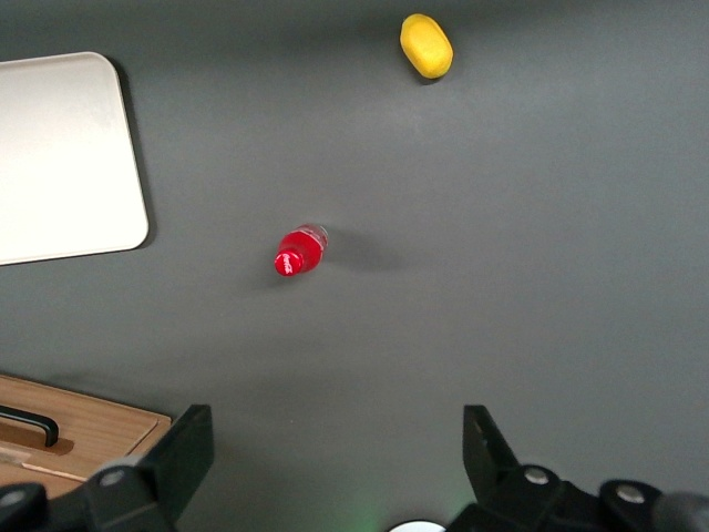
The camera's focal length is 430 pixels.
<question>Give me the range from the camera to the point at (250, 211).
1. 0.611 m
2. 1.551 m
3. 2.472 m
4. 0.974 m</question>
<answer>1</answer>
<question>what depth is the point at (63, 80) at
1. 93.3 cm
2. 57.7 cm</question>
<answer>2</answer>
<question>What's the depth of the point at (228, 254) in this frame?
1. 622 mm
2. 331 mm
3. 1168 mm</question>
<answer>1</answer>
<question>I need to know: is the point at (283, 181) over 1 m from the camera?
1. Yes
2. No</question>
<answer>2</answer>
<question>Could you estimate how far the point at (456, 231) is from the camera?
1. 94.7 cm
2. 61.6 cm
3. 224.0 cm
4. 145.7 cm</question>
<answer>2</answer>
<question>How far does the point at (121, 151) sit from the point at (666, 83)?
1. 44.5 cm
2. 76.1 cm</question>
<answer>2</answer>
